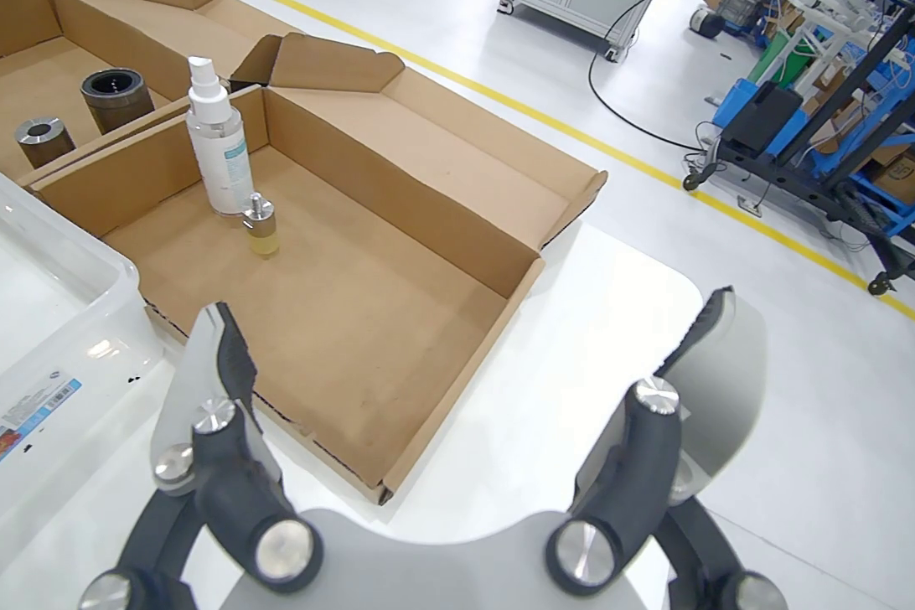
How wide is the bottle at pixel (x=216, y=145) from the gripper's point of view? Tell me briefly. The bottle at pixel (x=216, y=145) is approximately 4.1 cm in width.
